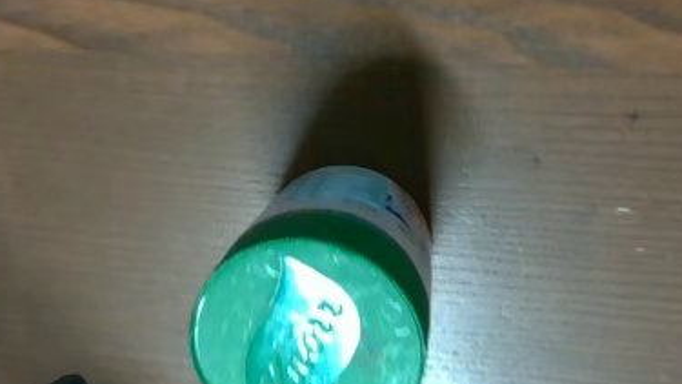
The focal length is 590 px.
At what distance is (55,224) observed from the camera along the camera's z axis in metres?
0.26

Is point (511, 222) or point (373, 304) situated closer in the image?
point (373, 304)

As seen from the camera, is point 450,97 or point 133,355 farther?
point 133,355

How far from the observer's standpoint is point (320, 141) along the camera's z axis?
0.23 meters

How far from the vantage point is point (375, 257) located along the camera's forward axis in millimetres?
157

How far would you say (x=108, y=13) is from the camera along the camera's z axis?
23.4cm

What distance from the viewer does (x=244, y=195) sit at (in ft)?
0.80

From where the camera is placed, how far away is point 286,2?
22.2 cm

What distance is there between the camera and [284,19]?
0.22 meters

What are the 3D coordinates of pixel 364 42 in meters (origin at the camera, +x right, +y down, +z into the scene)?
(0.009, -0.056, 0.221)

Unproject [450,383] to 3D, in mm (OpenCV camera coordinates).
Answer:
(47, 82, 250)

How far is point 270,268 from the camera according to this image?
15.8 centimetres

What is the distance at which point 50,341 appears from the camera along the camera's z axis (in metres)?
0.28

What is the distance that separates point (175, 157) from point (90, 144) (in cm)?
3.7

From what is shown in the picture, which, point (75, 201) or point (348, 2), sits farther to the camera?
point (75, 201)

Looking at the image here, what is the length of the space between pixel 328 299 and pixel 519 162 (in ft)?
0.34

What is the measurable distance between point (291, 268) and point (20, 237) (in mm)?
166

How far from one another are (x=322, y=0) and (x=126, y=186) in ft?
0.36

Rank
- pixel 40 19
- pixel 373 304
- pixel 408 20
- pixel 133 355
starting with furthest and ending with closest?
1. pixel 133 355
2. pixel 40 19
3. pixel 408 20
4. pixel 373 304

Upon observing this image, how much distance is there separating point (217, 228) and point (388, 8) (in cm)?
11.2

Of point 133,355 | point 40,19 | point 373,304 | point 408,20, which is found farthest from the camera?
point 133,355

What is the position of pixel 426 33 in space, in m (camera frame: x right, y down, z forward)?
(0.032, -0.058, 0.216)

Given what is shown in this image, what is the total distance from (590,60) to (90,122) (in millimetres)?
197
